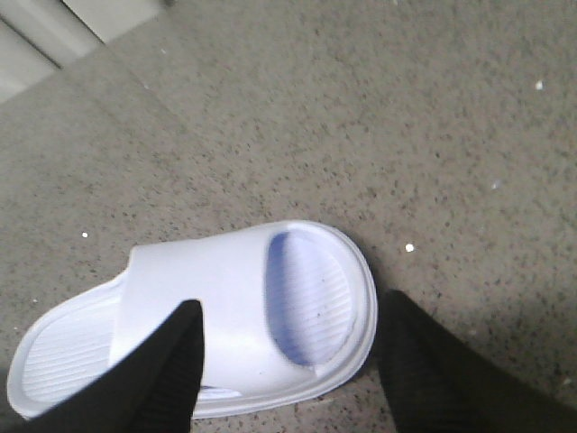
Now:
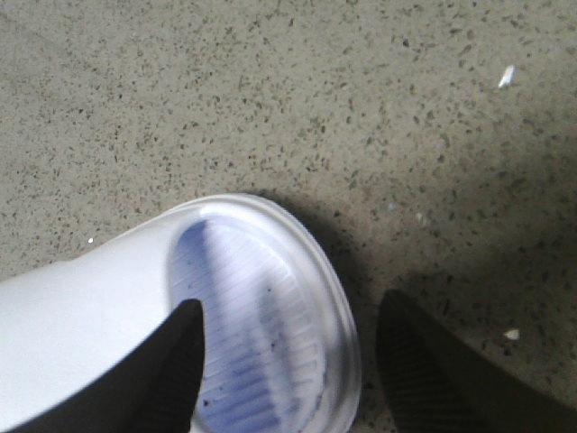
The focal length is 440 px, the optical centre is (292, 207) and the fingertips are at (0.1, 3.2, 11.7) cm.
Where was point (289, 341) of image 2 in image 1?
[332, 310]
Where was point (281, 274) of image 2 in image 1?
[335, 270]
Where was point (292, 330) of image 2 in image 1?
[335, 303]
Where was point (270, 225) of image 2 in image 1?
[335, 238]
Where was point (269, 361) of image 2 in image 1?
[315, 323]
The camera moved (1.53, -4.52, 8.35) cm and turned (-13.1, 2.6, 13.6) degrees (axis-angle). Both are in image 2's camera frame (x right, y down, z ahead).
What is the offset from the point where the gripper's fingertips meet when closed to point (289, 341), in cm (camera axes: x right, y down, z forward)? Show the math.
In image 1: (332, 310)
Lens distortion: small
Corrected for the turn = (332, 310) rotated by (13.1, -2.6, -13.6) degrees = (322, 199)
Disparity in y = 199 - 341 = -142 px
Pixels from centre = 199 - 207 = -8 px
Depth = (focal length * move down - pixels from centre * move ahead) / disparity = (440 * (-4.52) - (-8) * 8.35) / (-142) = (-1988.8 - (-66.8)) / (-142) = -1922 / (-142) = 13.5 cm
Right of the camera = (x - centre x) * depth / focal length = (289 - 292) * 13.5 / 440 = -0.1 cm
Down from the camera = (y - centre y) * depth / focal length = (341 - 207) * 13.5 / 440 = 4.1 cm
From the fingertips = (right, down, depth) - fingertips = (-0.1, 4.1, 13.5) - (0.1, 3.2, 11.7) = (-0.2, 0.9, 1.8) cm
Between the fingers? maybe
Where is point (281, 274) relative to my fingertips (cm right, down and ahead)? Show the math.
In image 1: (335, 270)
Lens distortion: small
Corrected for the turn = (335, 270) rotated by (13.1, -2.6, -13.6) degrees = (316, 160)
Disparity in y = 160 - 274 = -114 px
Pixels from centre = 160 - 207 = -47 px
Depth = (focal length * move down - pixels from centre * move ahead) / disparity = (440 * (-4.52) - (-47) * 8.35) / (-114) = (-1988.8 - (-392.45)) / (-114) = -1596.35 / (-114) = 14.0 cm
Right of the camera = (x - centre x) * depth / focal length = (281 - 292) * 14.0 / 440 = -0.3 cm
Down from the camera = (y - centre y) * depth / focal length = (274 - 207) * 14.0 / 440 = 2.1 cm
From the fingertips = (right, down, depth) - fingertips = (-0.3, 2.1, 14.0) - (0.1, 3.2, 11.7) = (-0.4, -1.1, 2.3) cm
Between the fingers? no
